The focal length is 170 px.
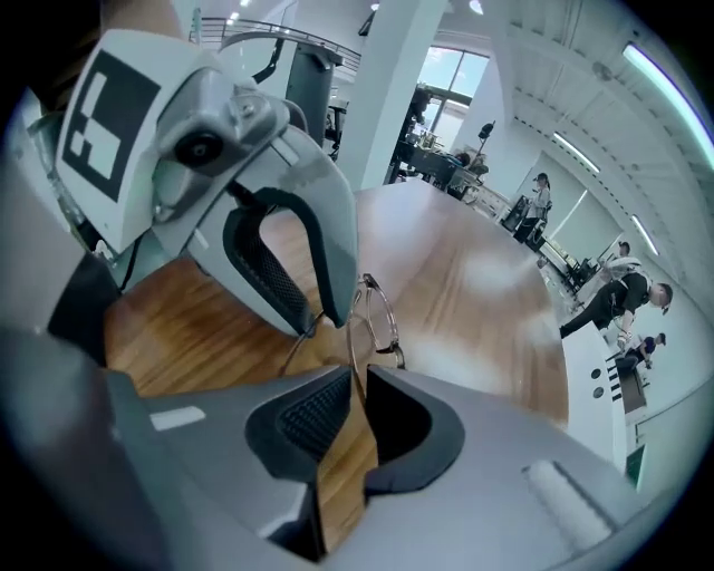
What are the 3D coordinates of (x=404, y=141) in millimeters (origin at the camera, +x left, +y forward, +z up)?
(-357, 1052, 1113)

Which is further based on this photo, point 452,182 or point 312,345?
point 452,182

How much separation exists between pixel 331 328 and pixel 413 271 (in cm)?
14.0

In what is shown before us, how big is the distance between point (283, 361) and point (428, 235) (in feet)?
1.040

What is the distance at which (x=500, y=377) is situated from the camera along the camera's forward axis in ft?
0.496

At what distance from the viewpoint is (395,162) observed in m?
1.179

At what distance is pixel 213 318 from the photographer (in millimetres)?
123

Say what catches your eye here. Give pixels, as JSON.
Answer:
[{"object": "glasses", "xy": [382, 315]}]

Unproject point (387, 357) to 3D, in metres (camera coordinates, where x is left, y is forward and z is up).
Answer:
(-0.027, 0.146, -0.067)

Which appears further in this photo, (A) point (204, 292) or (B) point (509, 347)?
(B) point (509, 347)

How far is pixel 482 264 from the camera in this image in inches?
11.93

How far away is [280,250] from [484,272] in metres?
0.356

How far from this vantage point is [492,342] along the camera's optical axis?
0.182 m

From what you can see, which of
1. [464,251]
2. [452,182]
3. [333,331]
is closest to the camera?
[333,331]

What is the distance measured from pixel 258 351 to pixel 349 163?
40.13 inches

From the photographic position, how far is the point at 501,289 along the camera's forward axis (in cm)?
26.7

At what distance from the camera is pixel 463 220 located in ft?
1.487

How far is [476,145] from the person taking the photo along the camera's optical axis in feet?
11.142
